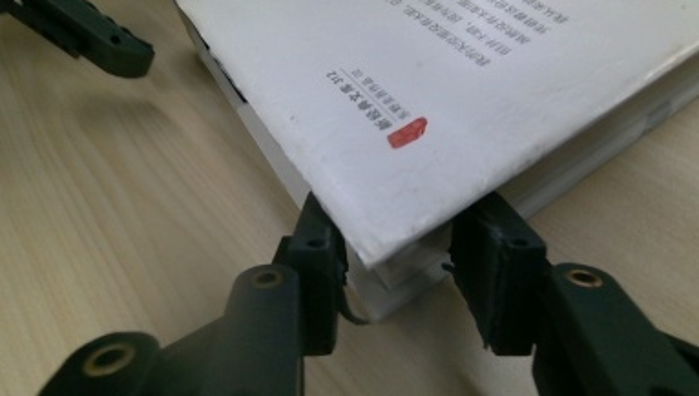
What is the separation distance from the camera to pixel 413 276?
95 millimetres

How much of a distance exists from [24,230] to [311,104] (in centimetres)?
12.4

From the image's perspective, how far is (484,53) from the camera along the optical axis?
0.293ft

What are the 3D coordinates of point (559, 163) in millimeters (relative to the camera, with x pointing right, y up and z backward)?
(54, 9, -99)

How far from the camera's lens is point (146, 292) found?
0.128 meters

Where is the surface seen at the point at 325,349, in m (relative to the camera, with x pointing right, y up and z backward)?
(-0.005, -0.029, -0.078)

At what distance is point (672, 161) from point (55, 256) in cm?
21.4

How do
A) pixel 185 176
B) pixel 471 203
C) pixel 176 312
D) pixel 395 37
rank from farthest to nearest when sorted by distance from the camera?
pixel 185 176, pixel 176 312, pixel 395 37, pixel 471 203

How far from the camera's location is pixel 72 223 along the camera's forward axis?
0.473 ft

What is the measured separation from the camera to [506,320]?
72 millimetres

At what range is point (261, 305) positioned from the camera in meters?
0.062

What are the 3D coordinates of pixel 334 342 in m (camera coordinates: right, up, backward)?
(-0.003, -0.028, -0.078)

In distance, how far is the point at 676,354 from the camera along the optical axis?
1.96 inches

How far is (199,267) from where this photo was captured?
13.0 centimetres

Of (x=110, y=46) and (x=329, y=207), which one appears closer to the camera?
(x=329, y=207)

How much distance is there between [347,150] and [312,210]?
1.5cm

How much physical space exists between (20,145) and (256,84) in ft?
0.430

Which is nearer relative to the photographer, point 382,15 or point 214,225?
point 382,15

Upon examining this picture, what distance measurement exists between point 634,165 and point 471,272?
9.3cm

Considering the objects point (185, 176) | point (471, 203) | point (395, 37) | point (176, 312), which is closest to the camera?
point (471, 203)

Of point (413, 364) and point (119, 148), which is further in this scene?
point (119, 148)

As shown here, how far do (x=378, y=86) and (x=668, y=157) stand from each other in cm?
11.3

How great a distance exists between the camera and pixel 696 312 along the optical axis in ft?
0.350
